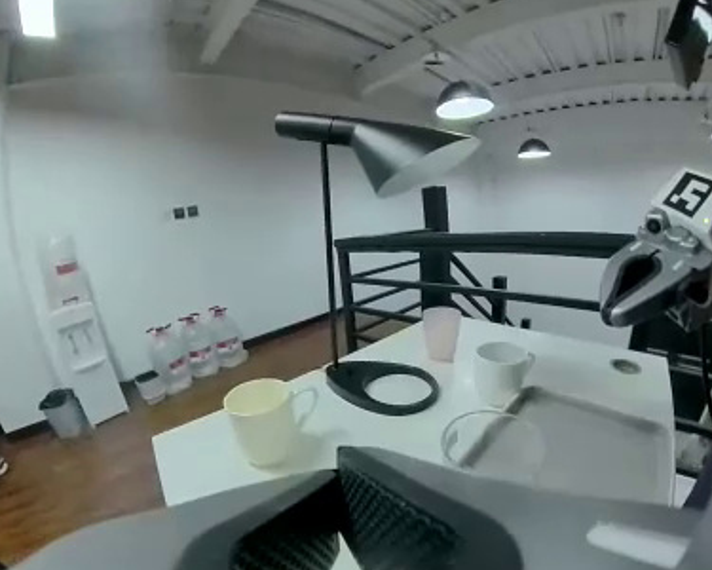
The nearer to the camera, of the spot at column 285, row 147 and the mug near column 262, row 420, is the mug near column 262, row 420.
The nearer to the camera, of the spot at column 266, row 477 and the spot at column 268, row 268, is the spot at column 266, row 477.
The nearer to the camera, of the spot at column 209, row 149 and the spot at column 143, row 278, is the spot at column 143, row 278.
The nearer to the camera, of the spot at column 524, row 280 and the spot at column 272, row 114, is the spot at column 272, row 114.
